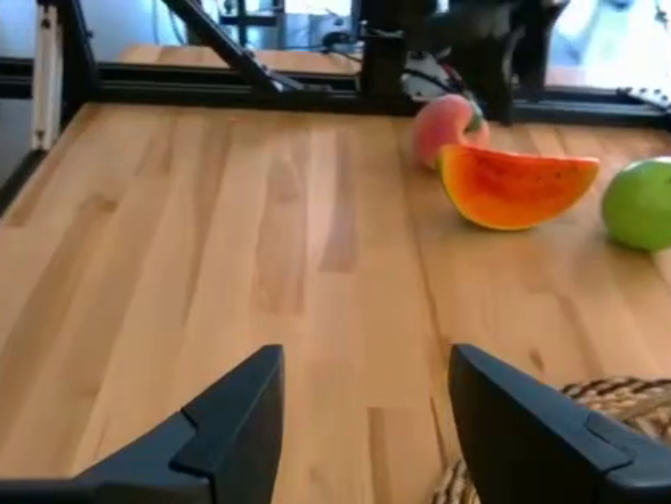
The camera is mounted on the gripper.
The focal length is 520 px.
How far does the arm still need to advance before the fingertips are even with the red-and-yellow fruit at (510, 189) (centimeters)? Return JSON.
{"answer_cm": 36.8}
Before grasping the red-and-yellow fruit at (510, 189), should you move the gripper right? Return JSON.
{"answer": true}
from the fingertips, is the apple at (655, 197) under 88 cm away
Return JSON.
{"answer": true}
